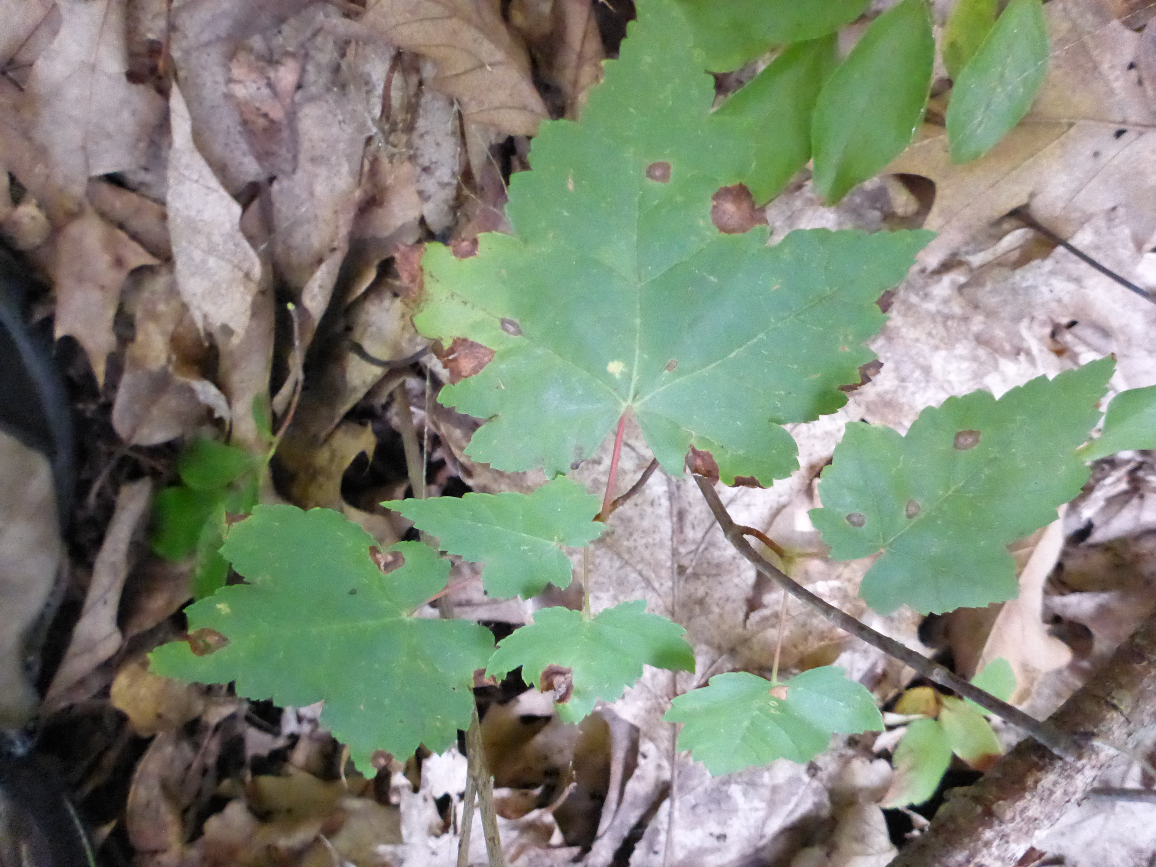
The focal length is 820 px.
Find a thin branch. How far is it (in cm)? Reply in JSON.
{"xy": [886, 642], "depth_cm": 16.6}
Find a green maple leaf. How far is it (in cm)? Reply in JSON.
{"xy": [335, 632], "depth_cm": 17.4}
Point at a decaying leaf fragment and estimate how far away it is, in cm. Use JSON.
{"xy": [206, 236], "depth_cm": 21.9}
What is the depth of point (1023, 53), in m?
0.154
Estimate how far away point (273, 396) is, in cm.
23.0
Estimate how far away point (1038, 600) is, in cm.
22.7
